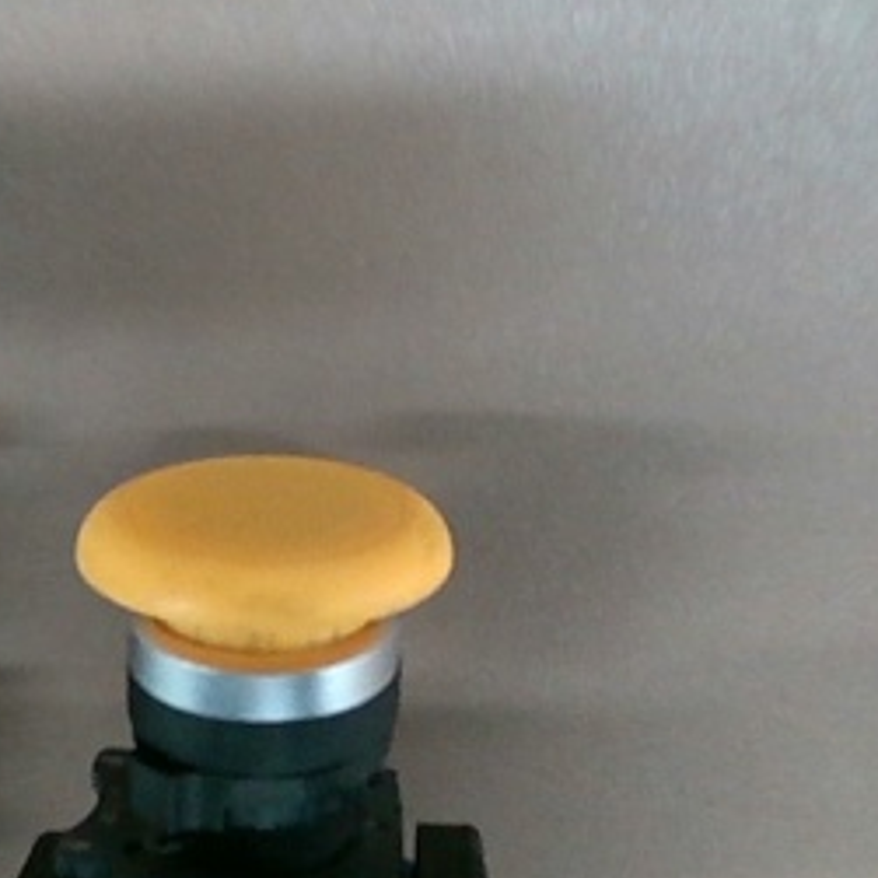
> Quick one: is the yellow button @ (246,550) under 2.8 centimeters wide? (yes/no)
no
